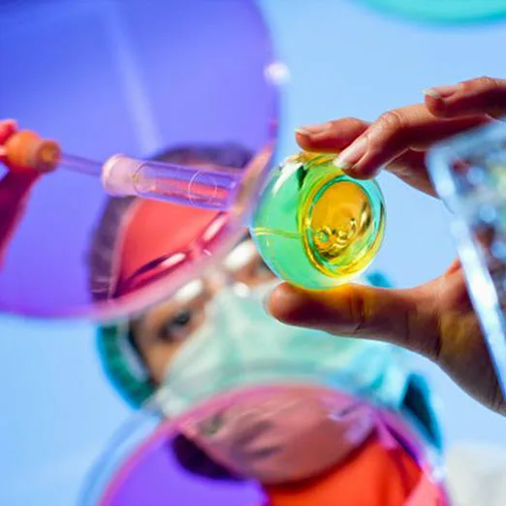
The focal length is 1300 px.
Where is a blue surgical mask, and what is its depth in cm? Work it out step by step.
Position in the image: (273, 357)
Opposite edges: (178, 353), (407, 370)
Span in pixels = √((407 − 178)² + (370 − 353)²) = 230 px
Real span ≈ 16.0 cm
Depth = focal length × real span / span in pixels = 1300 × 16.0 / 230 = 90.4 cm
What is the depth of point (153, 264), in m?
0.716
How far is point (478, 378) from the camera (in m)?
0.692
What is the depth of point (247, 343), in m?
0.932
